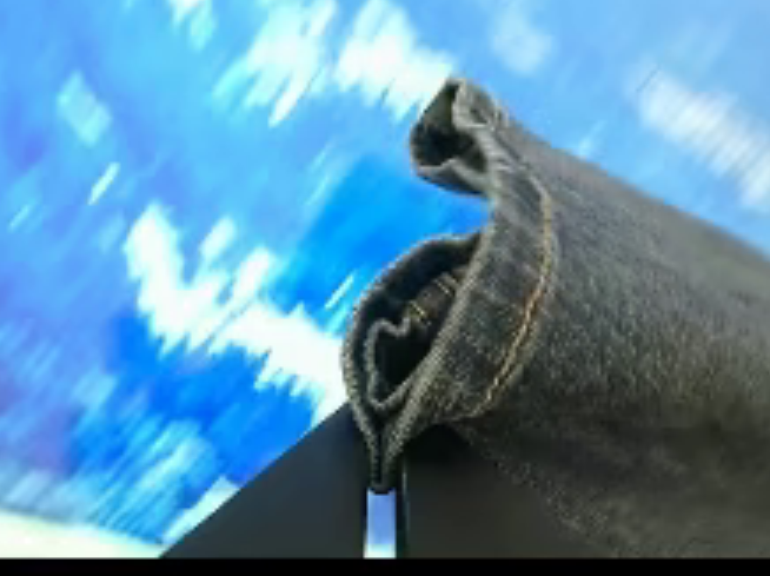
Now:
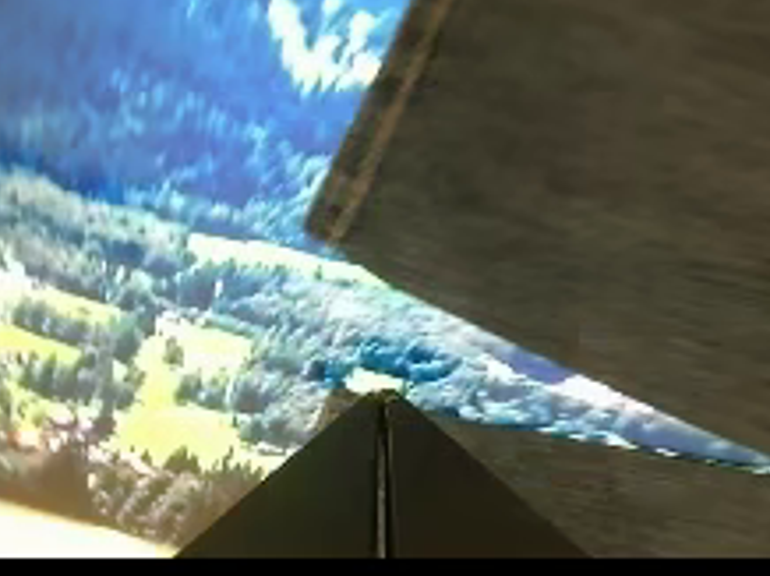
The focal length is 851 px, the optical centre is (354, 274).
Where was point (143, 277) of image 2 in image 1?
out of view
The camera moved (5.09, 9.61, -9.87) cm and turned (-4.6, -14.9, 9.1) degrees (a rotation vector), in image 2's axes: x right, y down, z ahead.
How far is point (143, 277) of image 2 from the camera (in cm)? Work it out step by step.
Same point in image 1: out of view, so can't triangulate
Estimated depth ≈ 40.8 cm
